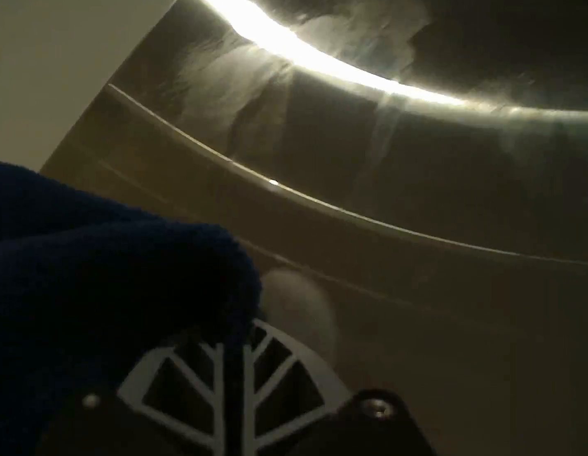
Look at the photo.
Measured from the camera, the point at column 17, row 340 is 75 millimetres away.
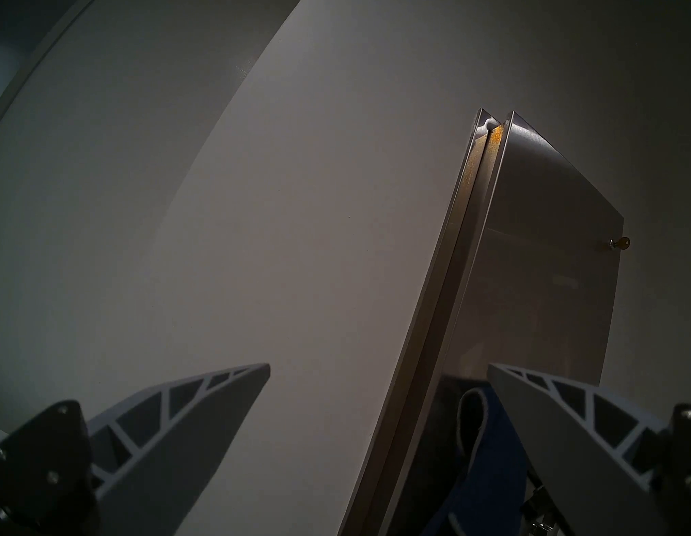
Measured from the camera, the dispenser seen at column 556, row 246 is 417 millimetres away.
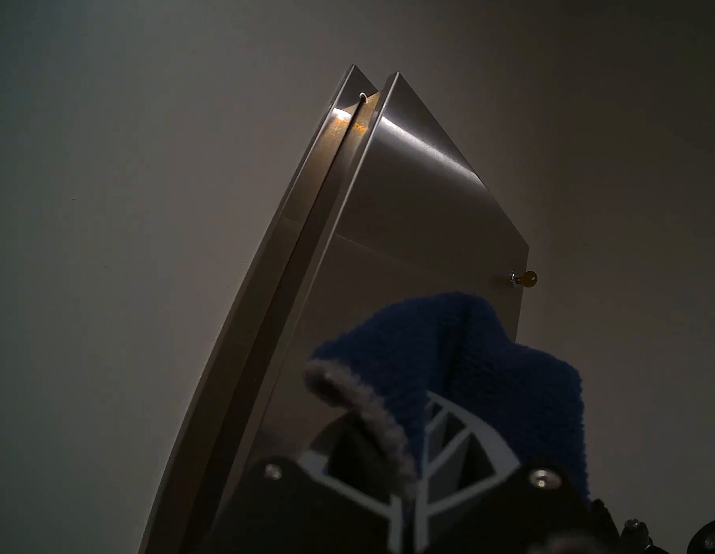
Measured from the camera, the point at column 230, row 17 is 292 millimetres away.
